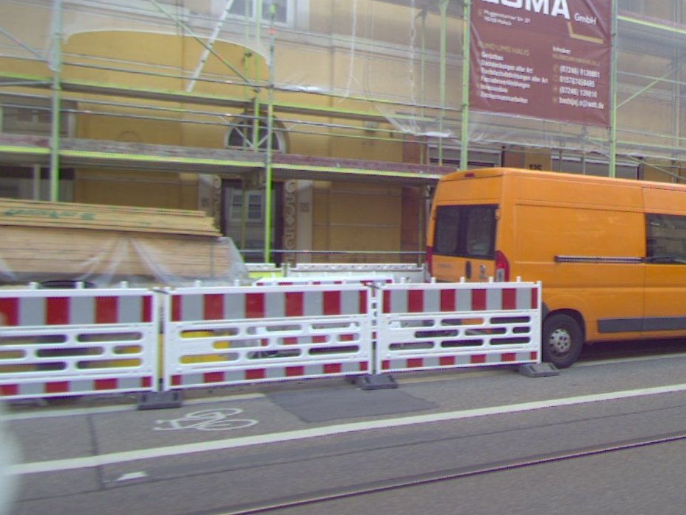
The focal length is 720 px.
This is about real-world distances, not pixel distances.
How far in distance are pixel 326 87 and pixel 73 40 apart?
3.78 metres

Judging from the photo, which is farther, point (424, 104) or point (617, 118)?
point (617, 118)

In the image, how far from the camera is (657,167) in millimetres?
13791

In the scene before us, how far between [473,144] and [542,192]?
12.7 feet

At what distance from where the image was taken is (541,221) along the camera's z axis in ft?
28.5

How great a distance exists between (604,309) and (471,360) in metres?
2.07

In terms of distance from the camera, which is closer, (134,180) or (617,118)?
(134,180)

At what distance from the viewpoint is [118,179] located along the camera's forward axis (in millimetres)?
11417

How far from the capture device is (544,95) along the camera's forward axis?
39.0ft

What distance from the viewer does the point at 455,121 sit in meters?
11.3

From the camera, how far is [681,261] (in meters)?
9.57

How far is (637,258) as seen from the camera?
9.30 m

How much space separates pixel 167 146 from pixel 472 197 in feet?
13.3

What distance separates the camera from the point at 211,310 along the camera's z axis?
7.57 metres

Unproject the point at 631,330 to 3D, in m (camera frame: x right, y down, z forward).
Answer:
(3.90, 0.97, 9.34)

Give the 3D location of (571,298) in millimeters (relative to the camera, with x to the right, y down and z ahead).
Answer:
(2887, 503, 8859)

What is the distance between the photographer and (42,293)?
2548 millimetres

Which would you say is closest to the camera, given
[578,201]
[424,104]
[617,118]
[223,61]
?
[578,201]

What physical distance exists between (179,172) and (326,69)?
2988mm

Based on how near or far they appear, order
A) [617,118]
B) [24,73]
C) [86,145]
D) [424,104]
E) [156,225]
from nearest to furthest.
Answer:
1. [156,225]
2. [86,145]
3. [24,73]
4. [424,104]
5. [617,118]

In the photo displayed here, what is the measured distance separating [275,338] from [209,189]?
321 cm

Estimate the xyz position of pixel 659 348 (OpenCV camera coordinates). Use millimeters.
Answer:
(4613, 1298, 10031)

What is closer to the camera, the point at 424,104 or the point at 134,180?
the point at 134,180
